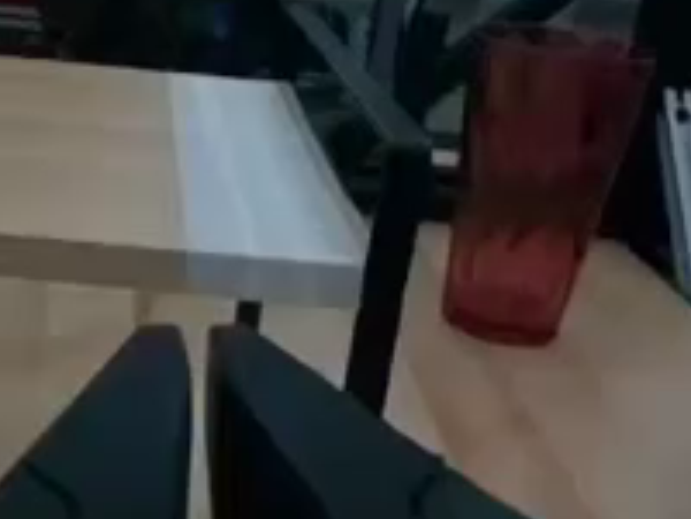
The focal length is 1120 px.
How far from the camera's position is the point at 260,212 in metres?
0.305

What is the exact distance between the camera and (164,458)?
0.250ft

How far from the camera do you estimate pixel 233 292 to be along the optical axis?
279 millimetres

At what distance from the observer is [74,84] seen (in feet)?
1.299

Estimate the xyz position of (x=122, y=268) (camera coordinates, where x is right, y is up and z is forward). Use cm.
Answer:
(-5.6, -0.2, 27.4)

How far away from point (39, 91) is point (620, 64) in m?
0.308

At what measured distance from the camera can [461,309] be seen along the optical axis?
2.022ft

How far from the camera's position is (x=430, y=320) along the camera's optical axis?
0.594 m

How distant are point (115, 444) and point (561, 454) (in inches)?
17.02

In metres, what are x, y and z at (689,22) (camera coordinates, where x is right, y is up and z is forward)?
(0.214, 0.153, 0.766)

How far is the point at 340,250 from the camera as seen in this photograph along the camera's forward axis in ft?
0.931

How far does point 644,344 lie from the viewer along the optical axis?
0.616 m

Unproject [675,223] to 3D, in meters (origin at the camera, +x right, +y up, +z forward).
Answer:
(0.192, 0.023, 0.726)

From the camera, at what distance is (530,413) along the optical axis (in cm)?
52.2

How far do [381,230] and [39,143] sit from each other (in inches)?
4.54

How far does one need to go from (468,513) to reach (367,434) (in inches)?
0.51
